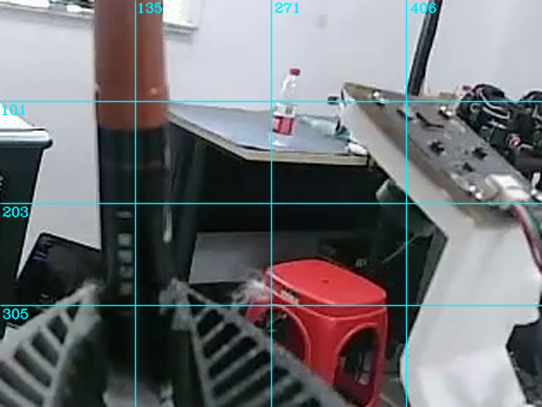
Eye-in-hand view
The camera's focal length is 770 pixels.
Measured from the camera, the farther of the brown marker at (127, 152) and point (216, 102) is point (216, 102).
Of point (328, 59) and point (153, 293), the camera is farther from point (328, 59).
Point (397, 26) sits 3.31 m from the camera.
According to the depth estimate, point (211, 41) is 2.92 m from the camera.
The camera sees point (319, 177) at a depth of 2.86 m.
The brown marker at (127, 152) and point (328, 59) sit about 3.15 m from each other.
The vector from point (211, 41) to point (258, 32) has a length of 0.20 m.
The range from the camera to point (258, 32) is 3.00 m.
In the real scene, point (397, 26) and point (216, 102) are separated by 0.87 m, point to point.
